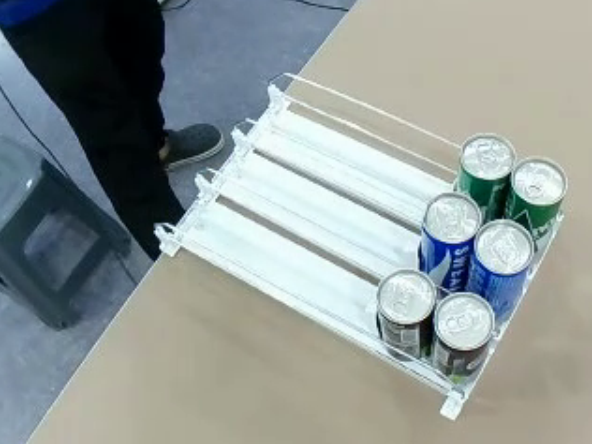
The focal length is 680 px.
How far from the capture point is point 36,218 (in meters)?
1.50

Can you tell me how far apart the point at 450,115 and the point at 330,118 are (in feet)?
0.48

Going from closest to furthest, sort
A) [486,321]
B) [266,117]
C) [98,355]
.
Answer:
[486,321] < [98,355] < [266,117]

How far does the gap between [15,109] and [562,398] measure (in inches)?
81.23

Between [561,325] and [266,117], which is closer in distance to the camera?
[561,325]

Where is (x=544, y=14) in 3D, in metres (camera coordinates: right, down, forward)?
(0.341, -0.291, 0.859)

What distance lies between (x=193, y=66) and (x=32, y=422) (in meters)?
1.21

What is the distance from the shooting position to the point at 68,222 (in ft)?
6.17

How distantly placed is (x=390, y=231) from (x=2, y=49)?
2148 millimetres

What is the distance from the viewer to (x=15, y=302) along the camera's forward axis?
1.82m

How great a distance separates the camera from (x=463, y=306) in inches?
21.81

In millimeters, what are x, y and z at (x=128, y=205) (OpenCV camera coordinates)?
(-379, -41, 1494)

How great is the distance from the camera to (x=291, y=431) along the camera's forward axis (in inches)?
25.52

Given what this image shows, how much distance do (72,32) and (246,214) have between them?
564 millimetres

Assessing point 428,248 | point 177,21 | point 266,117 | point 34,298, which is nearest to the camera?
point 428,248

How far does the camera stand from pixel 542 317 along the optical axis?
66.5cm

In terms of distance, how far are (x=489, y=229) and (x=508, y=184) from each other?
6.3 centimetres

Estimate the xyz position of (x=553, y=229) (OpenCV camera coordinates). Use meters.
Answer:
(0.250, 0.005, 0.623)

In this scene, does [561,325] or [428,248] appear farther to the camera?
[561,325]

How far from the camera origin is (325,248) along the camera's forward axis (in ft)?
2.41

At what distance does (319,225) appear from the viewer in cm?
74.8

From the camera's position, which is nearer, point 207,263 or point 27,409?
point 207,263

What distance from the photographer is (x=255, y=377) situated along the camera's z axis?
0.68m
